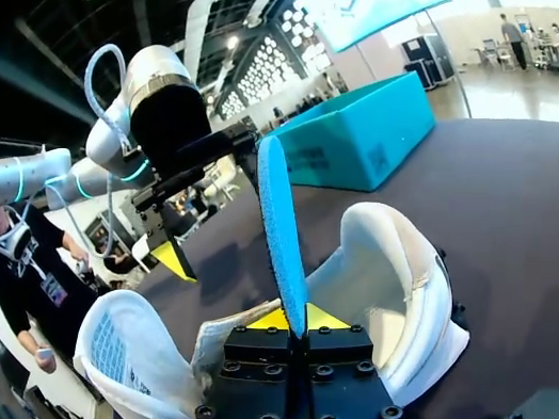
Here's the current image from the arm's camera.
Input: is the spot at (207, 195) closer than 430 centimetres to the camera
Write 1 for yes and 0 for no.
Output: 1
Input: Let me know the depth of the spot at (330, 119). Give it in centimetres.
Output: It's roughly 31.4 centimetres from the lens.
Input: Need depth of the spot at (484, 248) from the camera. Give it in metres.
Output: 0.144 metres, roughly.
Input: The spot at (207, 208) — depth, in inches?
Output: 141.5 inches or so.
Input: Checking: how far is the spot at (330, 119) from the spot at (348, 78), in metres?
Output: approx 5.649 metres
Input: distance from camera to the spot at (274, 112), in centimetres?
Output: The camera is 617.3 centimetres from the spot at (274, 112).
